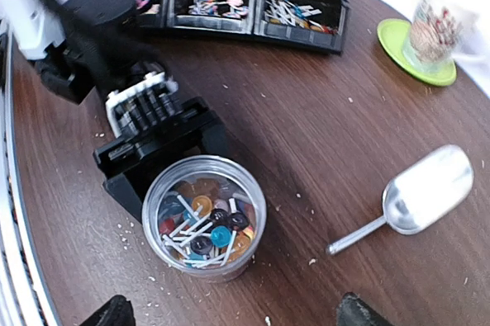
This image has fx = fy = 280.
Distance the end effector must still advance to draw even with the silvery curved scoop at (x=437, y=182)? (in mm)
Around 133 millimetres.
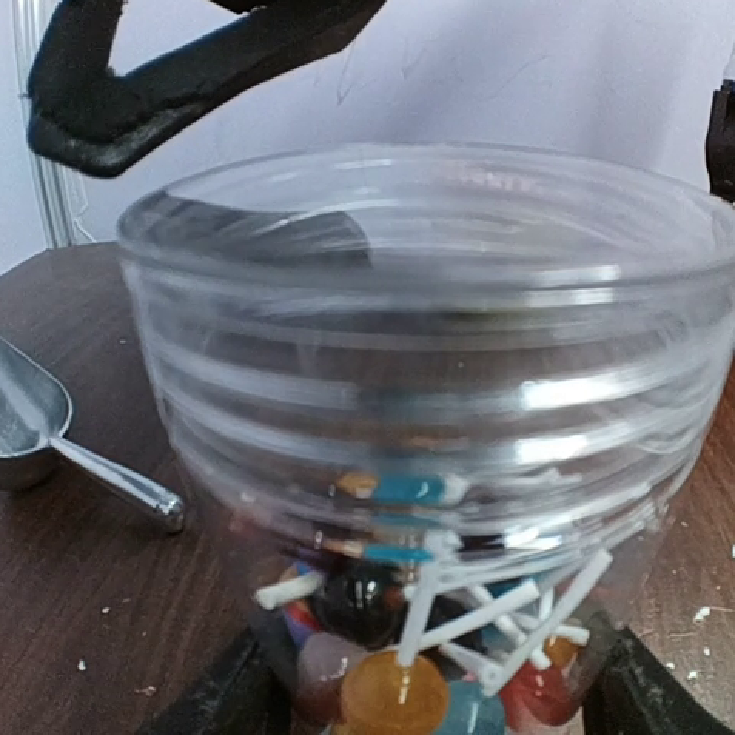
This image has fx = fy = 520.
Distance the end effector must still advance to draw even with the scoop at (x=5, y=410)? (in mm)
Around 93 millimetres.
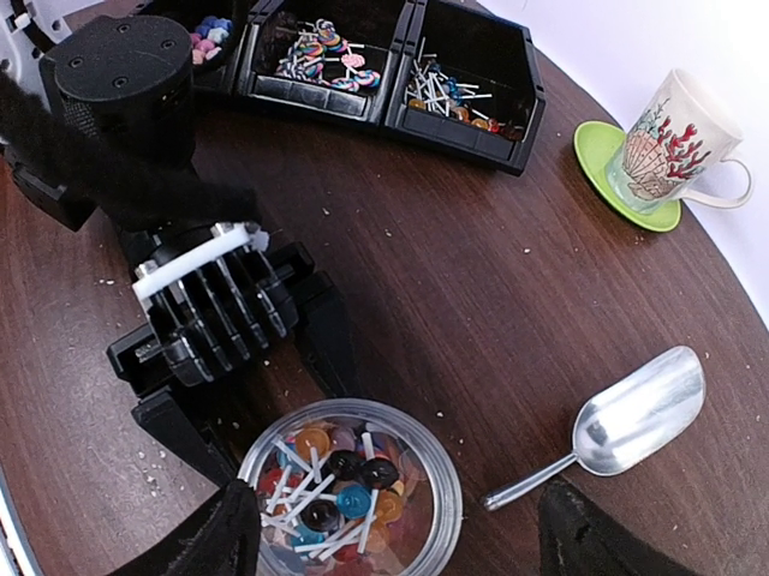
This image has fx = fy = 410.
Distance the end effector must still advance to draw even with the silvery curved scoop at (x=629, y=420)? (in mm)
Around 113 millimetres.
